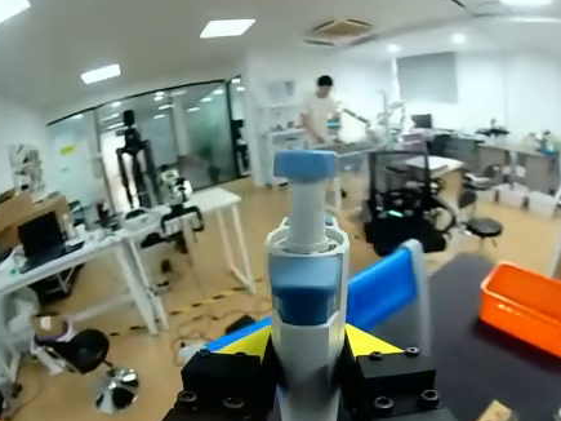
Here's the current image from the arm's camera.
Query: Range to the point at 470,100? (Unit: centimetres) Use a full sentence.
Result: The point at 470,100 has a depth from the camera of 401.6 centimetres.
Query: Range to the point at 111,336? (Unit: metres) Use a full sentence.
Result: The point at 111,336 is at a depth of 1.643 metres.
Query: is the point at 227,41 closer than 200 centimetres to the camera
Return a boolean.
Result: False
